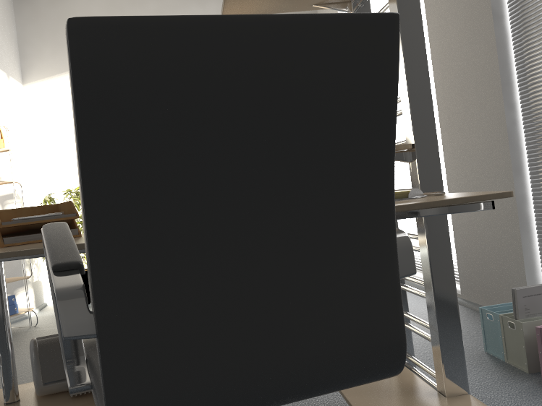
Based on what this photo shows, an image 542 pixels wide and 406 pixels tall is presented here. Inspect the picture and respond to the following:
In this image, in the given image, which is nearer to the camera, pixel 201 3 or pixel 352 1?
pixel 352 1

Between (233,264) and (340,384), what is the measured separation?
10.8 inches

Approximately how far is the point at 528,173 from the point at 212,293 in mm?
2508

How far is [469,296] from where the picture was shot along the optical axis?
3726 millimetres

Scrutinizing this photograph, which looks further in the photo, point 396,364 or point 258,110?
point 396,364

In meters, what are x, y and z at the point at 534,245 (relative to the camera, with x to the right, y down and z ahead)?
(1.26, 0.21, 3.06)

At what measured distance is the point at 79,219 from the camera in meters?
5.93

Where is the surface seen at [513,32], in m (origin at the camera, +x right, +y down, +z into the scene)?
(1.15, -0.81, 3.01)

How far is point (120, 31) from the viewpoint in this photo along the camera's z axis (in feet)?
2.68

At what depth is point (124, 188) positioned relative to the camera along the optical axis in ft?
2.86

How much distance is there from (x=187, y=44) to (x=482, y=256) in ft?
9.75

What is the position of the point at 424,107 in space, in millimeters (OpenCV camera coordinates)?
(452, -283, 1882)

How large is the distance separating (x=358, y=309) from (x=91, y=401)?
1070 mm

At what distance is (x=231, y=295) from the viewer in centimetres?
95

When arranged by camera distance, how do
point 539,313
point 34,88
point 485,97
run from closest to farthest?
point 539,313 → point 485,97 → point 34,88

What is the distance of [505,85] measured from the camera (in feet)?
9.98

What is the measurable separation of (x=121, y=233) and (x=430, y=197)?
98 cm

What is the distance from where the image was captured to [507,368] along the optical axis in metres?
2.52

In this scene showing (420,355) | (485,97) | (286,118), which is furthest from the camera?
(485,97)

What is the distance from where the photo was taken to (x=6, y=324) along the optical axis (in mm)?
1878

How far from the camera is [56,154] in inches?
247

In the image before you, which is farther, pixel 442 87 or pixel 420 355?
pixel 442 87

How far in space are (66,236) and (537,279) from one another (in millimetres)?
2560
